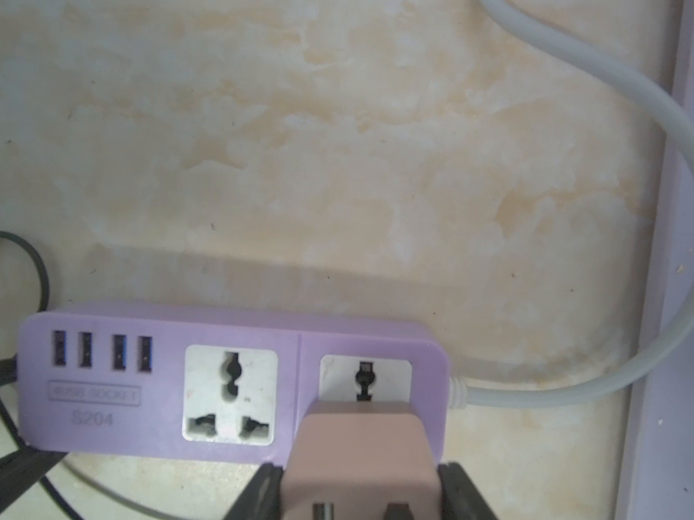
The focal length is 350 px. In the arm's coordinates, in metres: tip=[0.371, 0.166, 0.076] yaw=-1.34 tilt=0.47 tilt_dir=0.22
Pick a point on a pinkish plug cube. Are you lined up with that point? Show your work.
Pinkish plug cube: at (359, 455)
Going straight down, the gripper lands at: (361, 457)
Offset right in the picture ~ -0.001 m
Offset up in the picture ~ 0.003 m
Picture right, in the arm's axes = (cos(yaw), sin(yaw)) = (cos(-1.34), sin(-1.34)) = (0.229, -0.973)
Picture up, in the arm's axes = (-sin(yaw), cos(yaw)) = (0.973, 0.229)
Move = offset right * picture right + offset up * picture up = -0.001 * (0.229, -0.973) + 0.003 * (0.973, 0.229) = (0.003, 0.002) m
Target = tip + move = (0.371, 0.166) + (0.003, 0.002) = (0.374, 0.168) m
Distance to move = sqrt(0.003**2 + 0.002**2) = 0.004 m
Lined up (within 0.02 m)? 0.004 < 0.02, so yes
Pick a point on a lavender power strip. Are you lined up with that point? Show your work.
Lavender power strip: at (110, 423)
Going straight down, the gripper lands at: (361, 457)
Offset right in the picture ~ -0.091 m
Offset up in the picture ~ -0.005 m (measured in the arm's xy plane; from this camera angle, the point appears above the landing spot)
Picture right, in the arm's axes = (cos(yaw), sin(yaw)) = (cos(-1.34), sin(-1.34)) = (0.229, -0.973)
Picture up, in the arm's axes = (-sin(yaw), cos(yaw)) = (0.973, 0.229)
Move = offset right * picture right + offset up * picture up = -0.091 * (0.229, -0.973) + (-0.005) * (0.973, 0.229) = (-0.026, 0.087) m
Target = tip + move = (0.371, 0.166) + (-0.026, 0.087) = (0.345, 0.253) m
Distance to move = sqrt((-0.026)**2 + 0.087**2) = 0.091 m
Lined up (within 0.02 m)? 0.091 >= 0.02, so no
